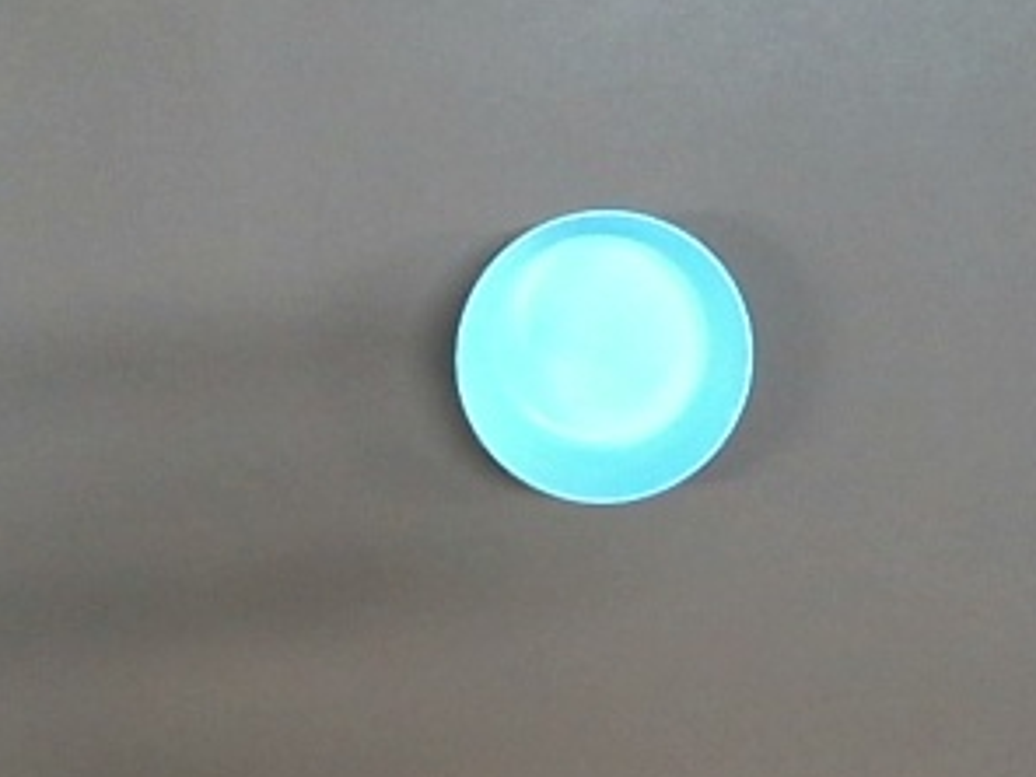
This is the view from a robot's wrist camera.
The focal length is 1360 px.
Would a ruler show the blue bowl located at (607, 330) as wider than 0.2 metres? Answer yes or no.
no
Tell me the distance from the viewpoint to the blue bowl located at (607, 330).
0.581 metres
